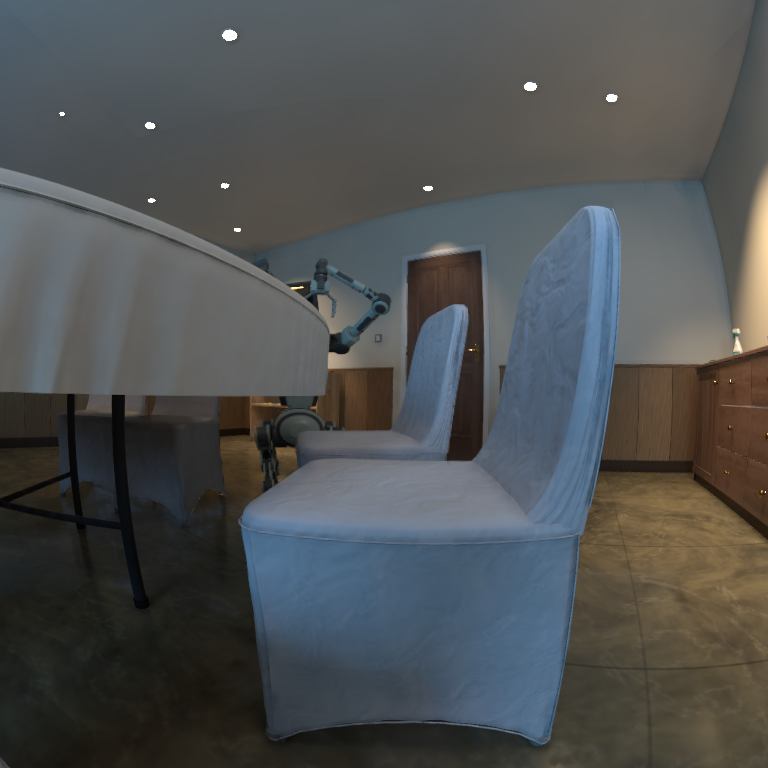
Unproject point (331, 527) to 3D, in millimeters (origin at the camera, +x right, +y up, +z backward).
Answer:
(-63, -172, -409)

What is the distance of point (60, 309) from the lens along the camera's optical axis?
0.169 metres

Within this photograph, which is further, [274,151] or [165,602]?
[274,151]

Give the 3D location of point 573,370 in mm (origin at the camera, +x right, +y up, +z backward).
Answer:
(249, 18, -434)

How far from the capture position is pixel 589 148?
2.163 metres

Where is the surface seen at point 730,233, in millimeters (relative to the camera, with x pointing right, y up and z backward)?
(2744, 1192, -1761)

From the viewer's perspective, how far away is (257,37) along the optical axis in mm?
1298

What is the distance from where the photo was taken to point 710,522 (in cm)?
118.7

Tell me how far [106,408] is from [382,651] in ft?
7.313

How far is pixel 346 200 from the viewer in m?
3.419

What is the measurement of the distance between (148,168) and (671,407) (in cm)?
496.4

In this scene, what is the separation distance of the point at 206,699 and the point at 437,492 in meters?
0.638

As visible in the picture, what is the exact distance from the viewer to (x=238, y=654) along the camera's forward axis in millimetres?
637

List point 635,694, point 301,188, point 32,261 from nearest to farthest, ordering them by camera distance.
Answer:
point 32,261, point 635,694, point 301,188

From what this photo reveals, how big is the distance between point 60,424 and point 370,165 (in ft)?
9.866

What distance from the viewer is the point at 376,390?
3.731 m

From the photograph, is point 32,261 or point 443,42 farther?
point 443,42

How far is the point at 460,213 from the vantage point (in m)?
3.317

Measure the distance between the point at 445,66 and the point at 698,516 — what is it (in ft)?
9.578

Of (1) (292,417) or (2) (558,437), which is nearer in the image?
(2) (558,437)

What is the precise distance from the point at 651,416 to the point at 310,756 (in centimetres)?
308.8

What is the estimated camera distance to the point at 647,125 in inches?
66.28

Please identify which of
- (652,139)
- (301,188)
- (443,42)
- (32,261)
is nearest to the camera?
(32,261)
